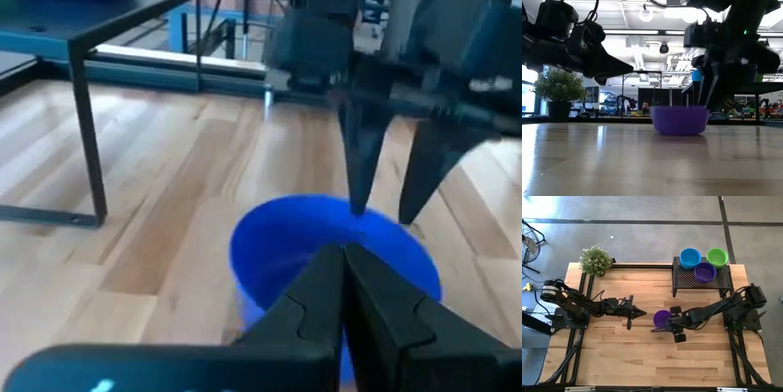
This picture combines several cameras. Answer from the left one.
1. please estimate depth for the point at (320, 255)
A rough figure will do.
9 cm.
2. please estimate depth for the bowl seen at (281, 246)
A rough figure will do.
26 cm.
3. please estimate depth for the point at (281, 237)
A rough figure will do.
26 cm.
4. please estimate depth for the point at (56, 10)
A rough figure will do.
31 cm.
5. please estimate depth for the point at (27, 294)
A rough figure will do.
27 cm.
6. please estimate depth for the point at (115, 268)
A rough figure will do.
29 cm.
